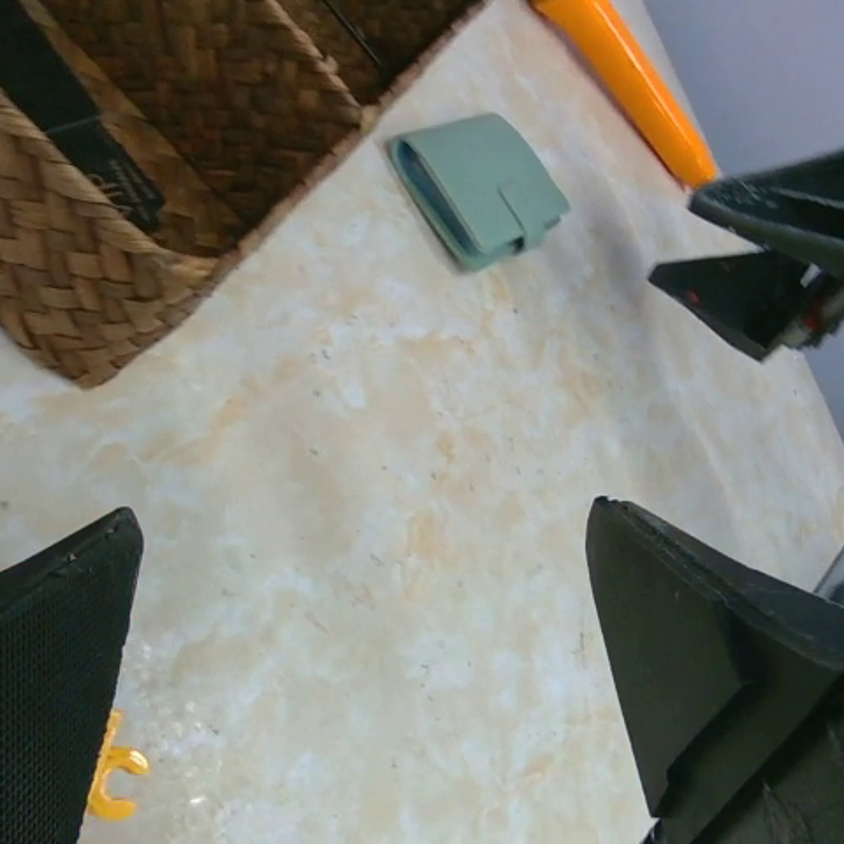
Compute the depth of the woven basket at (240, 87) in camera coordinates. (in cm)
Answer:
27.1 cm
What lateral correction lines the TCP up with the woven basket (cm)?
Answer:
4.9 cm to the left
